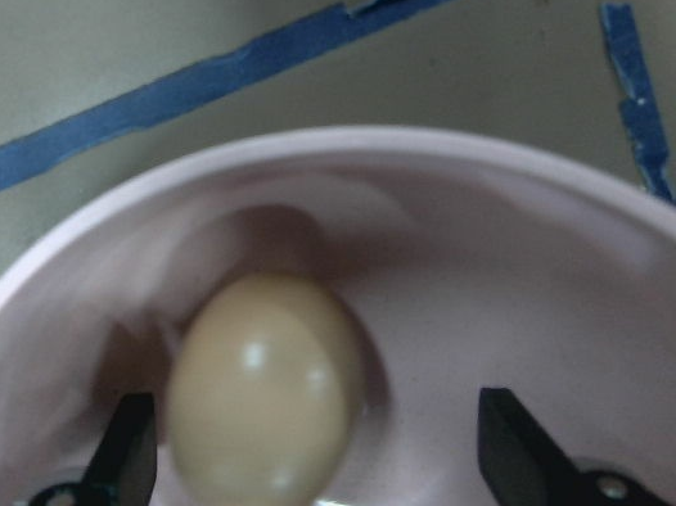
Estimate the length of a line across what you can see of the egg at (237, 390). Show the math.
Real span: about 5.1 cm
Opposite edges: (166, 390), (364, 390)
Span in the image = 364 - 166 = 198 px
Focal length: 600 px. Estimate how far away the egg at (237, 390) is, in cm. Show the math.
Depth = focal length * real span / span in the image = 600 * 5.1 / 198 = 15.5 cm
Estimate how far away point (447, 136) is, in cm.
15.3
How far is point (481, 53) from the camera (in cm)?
15.1
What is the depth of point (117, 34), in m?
0.14
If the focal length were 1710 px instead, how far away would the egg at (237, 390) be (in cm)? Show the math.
Depth = focal length * real span / span in the image = 1710 * 5.1 / 198 = 44.0 cm
